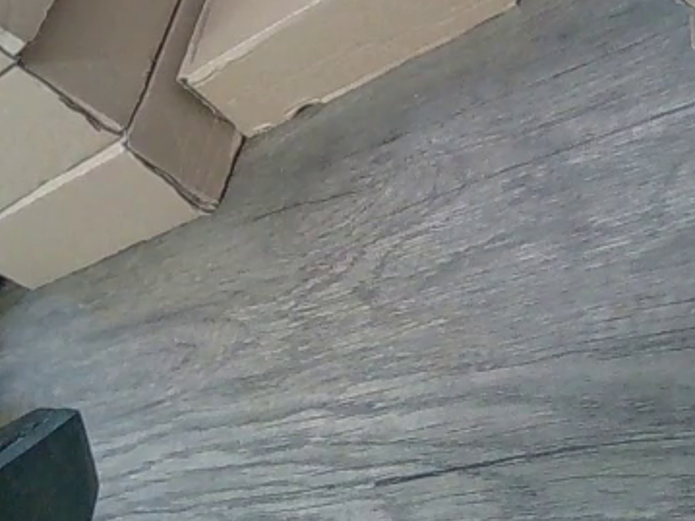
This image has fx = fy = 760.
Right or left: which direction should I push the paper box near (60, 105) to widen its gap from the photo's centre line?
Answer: left
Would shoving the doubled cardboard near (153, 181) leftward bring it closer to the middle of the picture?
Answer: no
